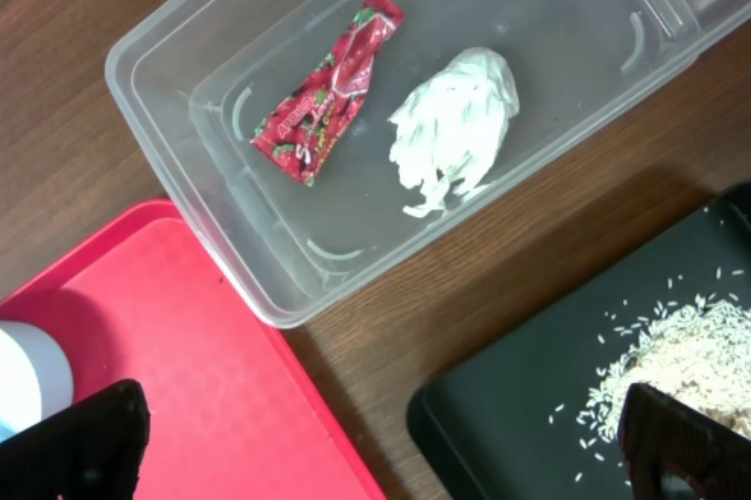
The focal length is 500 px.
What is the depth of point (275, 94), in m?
0.360
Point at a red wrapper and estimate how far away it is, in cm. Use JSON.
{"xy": [298, 134], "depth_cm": 34.5}
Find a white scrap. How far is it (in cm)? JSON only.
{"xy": [456, 111], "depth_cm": 31.6}
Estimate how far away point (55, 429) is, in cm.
7.1
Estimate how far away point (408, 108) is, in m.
0.328
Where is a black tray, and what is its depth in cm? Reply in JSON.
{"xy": [503, 456], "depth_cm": 34.0}
